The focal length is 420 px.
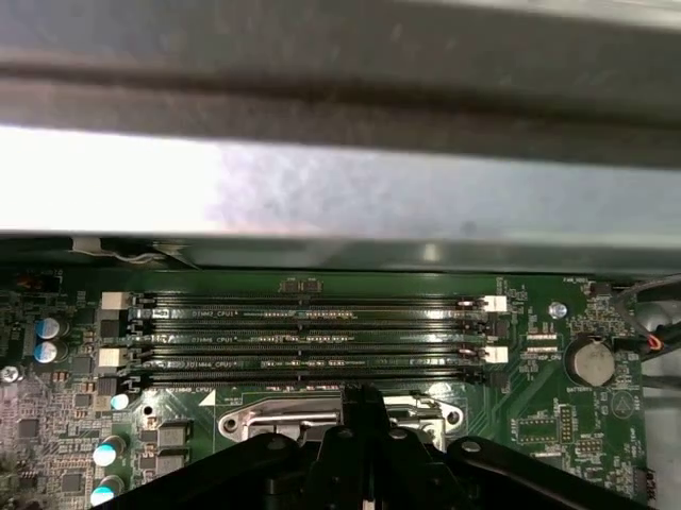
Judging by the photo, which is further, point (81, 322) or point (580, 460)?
point (580, 460)

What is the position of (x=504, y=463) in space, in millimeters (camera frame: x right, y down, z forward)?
(40, 49, 101)

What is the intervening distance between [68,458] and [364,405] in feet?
0.394

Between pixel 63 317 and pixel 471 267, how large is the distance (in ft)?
0.559

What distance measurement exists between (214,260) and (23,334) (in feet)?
0.259

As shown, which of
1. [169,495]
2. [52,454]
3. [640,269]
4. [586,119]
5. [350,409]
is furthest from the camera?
[640,269]

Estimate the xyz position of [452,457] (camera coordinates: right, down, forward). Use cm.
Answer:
(2.9, 5.0, 10.7)

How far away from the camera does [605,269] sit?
0.195 m

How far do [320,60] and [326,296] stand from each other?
0.153 metres

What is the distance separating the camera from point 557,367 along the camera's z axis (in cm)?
19.5

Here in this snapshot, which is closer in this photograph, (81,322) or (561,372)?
(81,322)

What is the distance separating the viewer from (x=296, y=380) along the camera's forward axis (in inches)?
6.93

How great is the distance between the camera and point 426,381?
0.602 feet

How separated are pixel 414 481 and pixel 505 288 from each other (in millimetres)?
127

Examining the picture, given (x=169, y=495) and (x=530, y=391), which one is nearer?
(x=169, y=495)

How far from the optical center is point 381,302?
18.3 cm

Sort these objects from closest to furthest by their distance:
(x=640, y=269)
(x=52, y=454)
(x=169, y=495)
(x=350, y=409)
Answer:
(x=169, y=495)
(x=350, y=409)
(x=52, y=454)
(x=640, y=269)

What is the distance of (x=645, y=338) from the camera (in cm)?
19.6

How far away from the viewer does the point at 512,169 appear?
0.033m

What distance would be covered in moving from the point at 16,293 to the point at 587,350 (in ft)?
0.803

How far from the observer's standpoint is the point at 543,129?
0.034 meters

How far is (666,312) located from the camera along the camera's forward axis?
0.729 ft

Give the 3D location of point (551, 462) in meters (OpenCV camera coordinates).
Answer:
(0.097, 0.091, 0.190)
